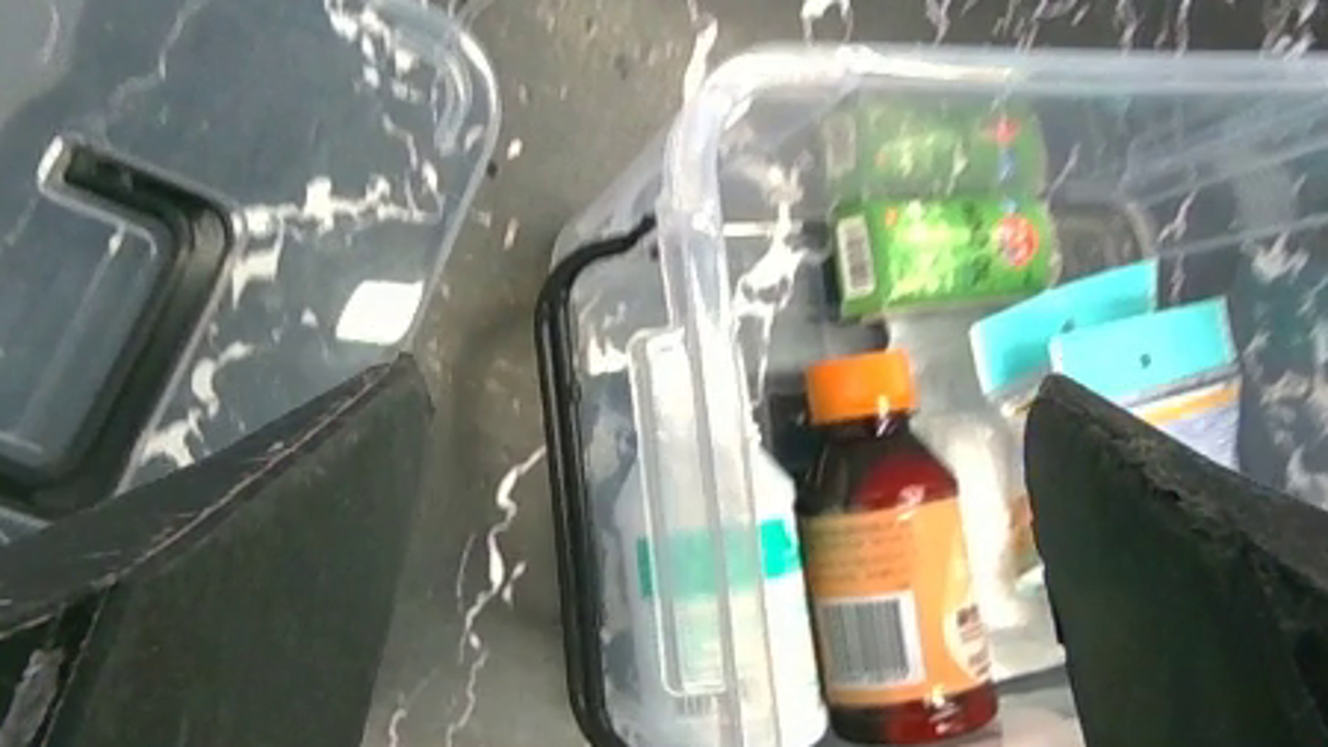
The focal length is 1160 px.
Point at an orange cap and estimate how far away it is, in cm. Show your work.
Position in the image: (851, 388)
Edge pixels: (806, 396), (911, 378)
Size in pixels = √((911 − 806)² + (396 − 378)²) = 107 px
Actual size ≈ 2.8 cm
Depth = focal length × actual size / size in pixels = 1160 × 2.8 / 107 = 30.4 cm
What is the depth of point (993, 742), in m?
0.291
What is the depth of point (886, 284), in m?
0.328
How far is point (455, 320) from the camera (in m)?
0.306
